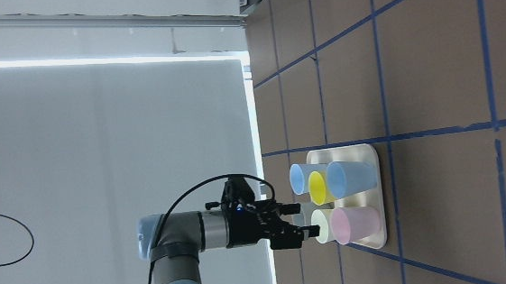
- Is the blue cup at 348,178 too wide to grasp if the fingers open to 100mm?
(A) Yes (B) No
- (B)
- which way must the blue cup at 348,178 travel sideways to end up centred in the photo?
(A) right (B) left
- (B)
